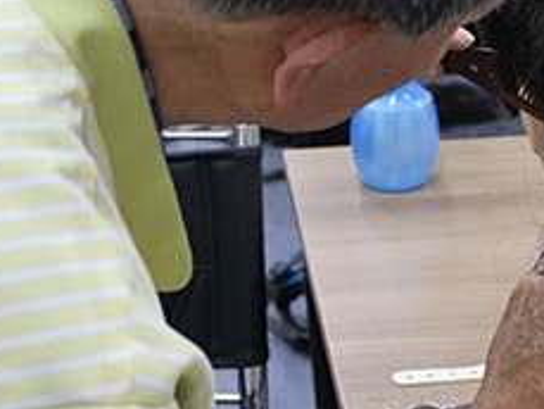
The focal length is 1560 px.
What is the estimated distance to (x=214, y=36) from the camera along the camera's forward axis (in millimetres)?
946

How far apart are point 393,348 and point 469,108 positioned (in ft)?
7.19

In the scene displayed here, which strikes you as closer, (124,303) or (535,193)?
(124,303)

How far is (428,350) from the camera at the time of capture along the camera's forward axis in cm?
156

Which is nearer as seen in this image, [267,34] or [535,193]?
[267,34]

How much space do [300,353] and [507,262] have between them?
1.16 m

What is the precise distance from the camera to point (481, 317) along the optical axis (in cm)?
162

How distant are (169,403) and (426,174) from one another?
109cm

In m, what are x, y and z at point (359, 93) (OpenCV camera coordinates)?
(0.06, -0.07, 1.01)

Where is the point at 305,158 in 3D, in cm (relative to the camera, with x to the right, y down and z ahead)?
(4, -6, 197)

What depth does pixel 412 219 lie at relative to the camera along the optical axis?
1818 mm

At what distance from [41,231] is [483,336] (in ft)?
2.76

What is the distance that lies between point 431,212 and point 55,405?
1070mm

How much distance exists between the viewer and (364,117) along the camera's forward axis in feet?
6.05

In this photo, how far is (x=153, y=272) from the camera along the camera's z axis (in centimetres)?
110

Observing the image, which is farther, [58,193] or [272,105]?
[272,105]

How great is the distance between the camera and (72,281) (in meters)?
0.82

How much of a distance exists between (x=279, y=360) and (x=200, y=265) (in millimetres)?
1149

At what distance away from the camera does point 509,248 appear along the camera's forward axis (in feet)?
5.74

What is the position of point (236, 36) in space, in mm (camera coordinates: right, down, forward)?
(-21, -100, 941)

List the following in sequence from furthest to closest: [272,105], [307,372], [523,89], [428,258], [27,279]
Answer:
[307,372] → [428,258] → [523,89] → [272,105] → [27,279]

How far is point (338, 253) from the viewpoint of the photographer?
68.9 inches

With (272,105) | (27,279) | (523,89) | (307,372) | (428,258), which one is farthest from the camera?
(307,372)
